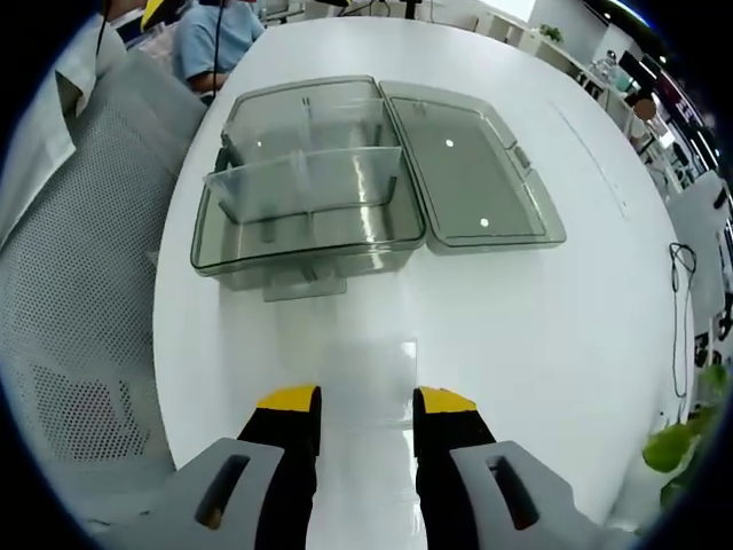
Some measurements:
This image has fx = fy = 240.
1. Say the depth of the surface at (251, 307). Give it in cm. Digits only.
13.9
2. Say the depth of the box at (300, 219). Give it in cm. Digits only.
15.7
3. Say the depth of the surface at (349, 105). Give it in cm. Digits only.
13.1
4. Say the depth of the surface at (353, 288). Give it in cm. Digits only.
14.7
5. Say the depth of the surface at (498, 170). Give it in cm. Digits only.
15.7
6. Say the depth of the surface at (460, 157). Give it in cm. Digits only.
15.5
